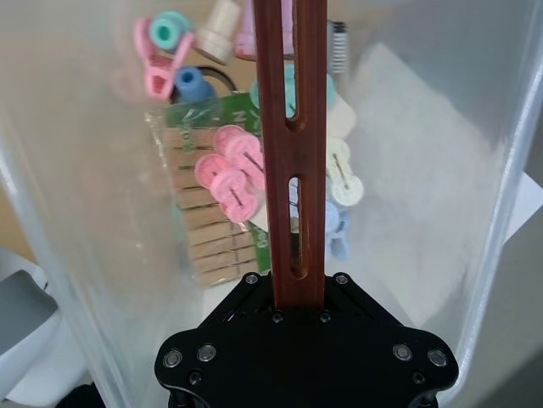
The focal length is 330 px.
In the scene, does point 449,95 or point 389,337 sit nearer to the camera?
point 389,337

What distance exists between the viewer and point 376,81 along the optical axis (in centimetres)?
36.8

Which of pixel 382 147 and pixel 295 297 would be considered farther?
pixel 382 147

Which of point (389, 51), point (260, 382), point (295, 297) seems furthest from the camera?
point (389, 51)

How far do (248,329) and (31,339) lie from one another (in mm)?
480

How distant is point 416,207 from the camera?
0.408 meters

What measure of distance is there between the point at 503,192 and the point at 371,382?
419 millimetres

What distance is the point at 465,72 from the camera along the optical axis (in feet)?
1.213

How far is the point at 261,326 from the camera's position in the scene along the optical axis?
12.0 centimetres

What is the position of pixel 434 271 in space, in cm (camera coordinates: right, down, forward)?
(21.7, 8.8, 43.6)

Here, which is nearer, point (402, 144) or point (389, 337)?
point (389, 337)

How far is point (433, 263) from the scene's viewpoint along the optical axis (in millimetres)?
433

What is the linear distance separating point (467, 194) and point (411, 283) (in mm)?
133

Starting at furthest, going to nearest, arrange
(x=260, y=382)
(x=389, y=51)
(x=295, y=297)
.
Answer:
(x=389, y=51) > (x=295, y=297) > (x=260, y=382)

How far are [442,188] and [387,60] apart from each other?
16.7 cm

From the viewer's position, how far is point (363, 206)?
0.398 meters

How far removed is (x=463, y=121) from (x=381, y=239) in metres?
0.167

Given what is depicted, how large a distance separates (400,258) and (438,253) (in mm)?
53

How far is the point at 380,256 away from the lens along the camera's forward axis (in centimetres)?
41.6

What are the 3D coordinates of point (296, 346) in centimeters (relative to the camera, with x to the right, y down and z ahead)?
(0.9, 4.8, 11.2)

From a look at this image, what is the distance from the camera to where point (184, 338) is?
11.5 centimetres

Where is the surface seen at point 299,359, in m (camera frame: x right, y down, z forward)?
(0.010, 0.050, 0.108)

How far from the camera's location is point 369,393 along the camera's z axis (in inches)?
3.82
